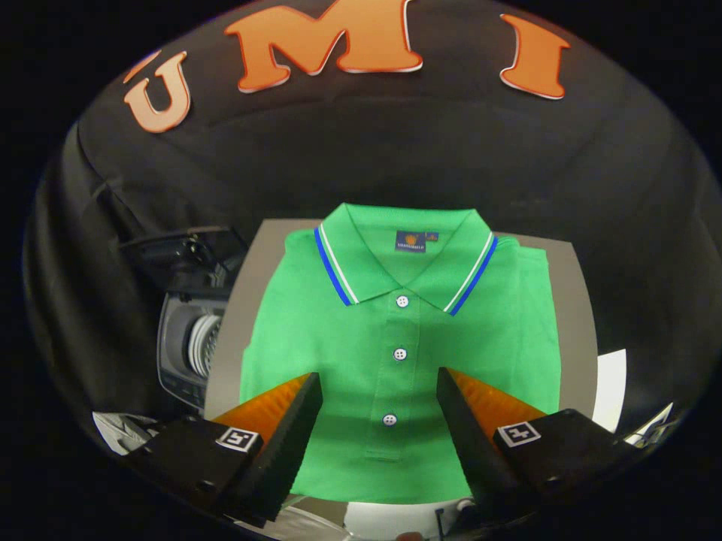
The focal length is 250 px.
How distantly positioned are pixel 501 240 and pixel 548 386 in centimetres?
20.4

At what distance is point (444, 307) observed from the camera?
0.718 ft

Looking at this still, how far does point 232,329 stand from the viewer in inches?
9.12

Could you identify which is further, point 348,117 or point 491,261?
point 348,117

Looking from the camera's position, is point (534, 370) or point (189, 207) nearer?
point (534, 370)

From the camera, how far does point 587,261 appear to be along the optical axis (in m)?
0.725

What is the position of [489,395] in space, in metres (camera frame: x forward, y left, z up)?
(0.107, -0.071, -0.080)

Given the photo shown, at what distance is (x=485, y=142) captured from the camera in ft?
1.634

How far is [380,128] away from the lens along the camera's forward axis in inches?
19.98

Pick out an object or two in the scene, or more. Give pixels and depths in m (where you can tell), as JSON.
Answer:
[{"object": "washer", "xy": [192, 345]}, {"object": "folded shirt", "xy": [402, 353], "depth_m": 0.199}, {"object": "table", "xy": [234, 331], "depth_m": 0.230}]

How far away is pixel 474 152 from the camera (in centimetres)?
53.7

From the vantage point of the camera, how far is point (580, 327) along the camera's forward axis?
0.640 ft

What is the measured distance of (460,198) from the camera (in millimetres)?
702

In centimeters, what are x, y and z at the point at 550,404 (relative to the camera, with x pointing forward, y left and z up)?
(15.1, -18.4, -15.1)

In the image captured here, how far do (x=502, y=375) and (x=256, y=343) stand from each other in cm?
23.3

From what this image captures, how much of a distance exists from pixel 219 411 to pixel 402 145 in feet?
2.280

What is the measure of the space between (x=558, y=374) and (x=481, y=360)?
10.0 cm

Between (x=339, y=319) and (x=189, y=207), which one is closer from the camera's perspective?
(x=339, y=319)
